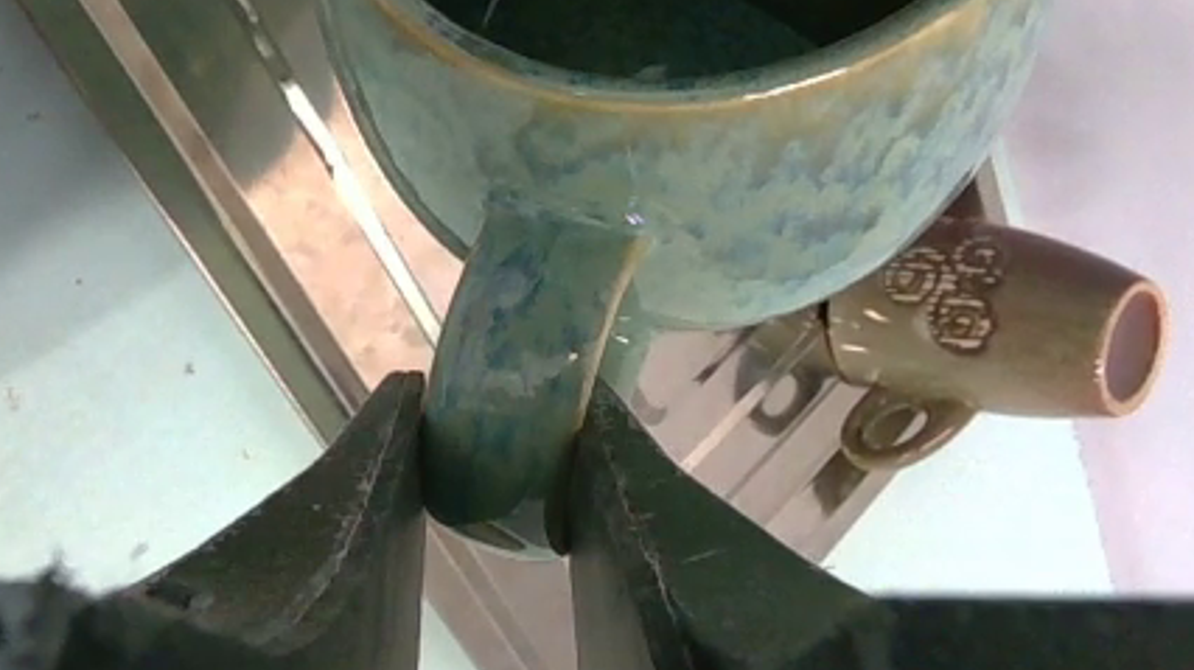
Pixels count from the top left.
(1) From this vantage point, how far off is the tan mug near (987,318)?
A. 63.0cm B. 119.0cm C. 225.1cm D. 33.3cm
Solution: D.
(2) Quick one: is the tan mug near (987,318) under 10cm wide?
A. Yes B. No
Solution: A.
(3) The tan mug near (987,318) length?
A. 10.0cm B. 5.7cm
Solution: A.
